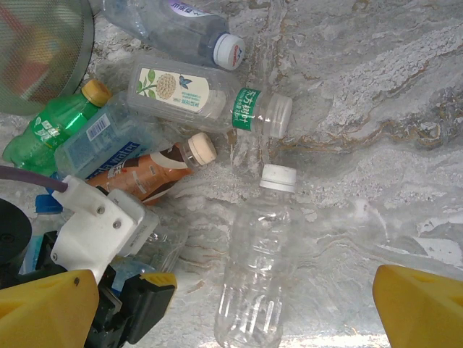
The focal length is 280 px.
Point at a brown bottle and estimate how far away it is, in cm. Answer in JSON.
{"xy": [147, 177], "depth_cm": 28.8}
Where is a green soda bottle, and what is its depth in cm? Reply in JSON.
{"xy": [30, 151], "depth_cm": 34.6}
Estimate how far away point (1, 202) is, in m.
0.155
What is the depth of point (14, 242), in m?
0.139
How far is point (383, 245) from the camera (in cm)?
24.9
